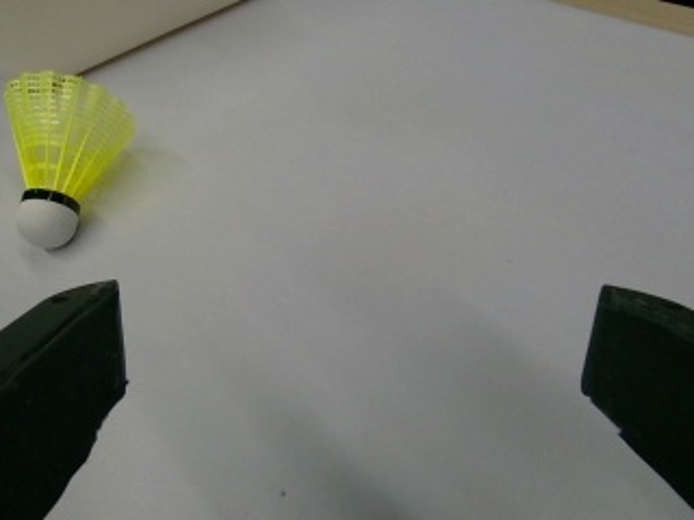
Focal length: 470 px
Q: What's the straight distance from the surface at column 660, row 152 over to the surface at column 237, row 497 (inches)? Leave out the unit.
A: 10.1
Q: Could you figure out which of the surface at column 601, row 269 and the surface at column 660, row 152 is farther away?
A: surface at column 660, row 152
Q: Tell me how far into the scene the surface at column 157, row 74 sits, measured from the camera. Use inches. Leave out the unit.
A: 12.9
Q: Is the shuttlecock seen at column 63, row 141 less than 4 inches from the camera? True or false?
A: false
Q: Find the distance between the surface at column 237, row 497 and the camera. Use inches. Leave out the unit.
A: 6.1
